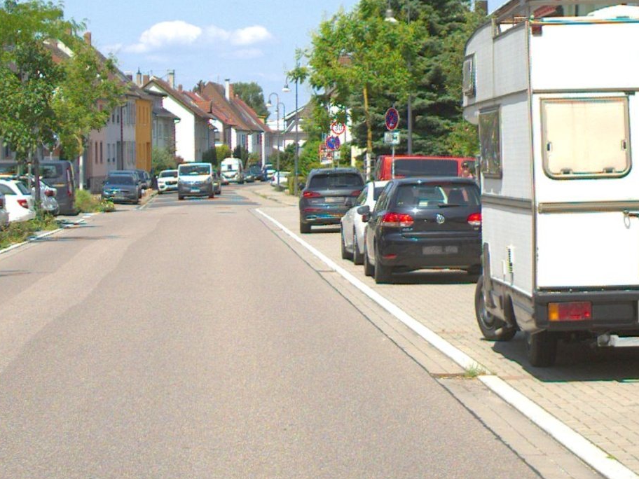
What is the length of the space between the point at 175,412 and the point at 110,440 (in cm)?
165

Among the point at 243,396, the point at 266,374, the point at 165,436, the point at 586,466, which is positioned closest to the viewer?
the point at 586,466

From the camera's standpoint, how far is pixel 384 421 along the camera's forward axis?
14.8 metres

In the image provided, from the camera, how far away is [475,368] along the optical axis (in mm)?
18986

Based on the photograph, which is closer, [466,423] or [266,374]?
[466,423]

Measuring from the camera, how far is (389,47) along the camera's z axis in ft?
212

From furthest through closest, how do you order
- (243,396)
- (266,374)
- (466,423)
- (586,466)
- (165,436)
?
(266,374) > (243,396) > (466,423) > (165,436) > (586,466)

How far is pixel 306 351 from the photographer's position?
67.1 ft

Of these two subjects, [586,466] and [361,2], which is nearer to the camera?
[586,466]

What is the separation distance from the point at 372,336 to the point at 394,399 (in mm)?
6097

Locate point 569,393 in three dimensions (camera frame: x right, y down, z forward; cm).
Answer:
(171, 105, 1655)

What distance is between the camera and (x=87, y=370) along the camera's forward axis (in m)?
18.4

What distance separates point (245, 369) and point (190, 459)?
5.64m

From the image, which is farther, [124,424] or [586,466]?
[124,424]

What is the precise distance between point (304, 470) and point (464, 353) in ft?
25.8

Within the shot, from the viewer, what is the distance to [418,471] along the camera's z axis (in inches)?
491

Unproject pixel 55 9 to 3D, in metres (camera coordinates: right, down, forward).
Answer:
(-6.07, -5.25, 54.99)

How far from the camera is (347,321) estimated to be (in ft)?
80.9

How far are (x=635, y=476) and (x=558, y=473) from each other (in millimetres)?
463

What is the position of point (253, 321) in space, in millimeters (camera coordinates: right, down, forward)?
(-680, 835, 24739)

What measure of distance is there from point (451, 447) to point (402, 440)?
443mm

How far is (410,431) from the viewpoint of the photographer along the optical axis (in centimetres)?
1432

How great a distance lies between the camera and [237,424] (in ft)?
48.2
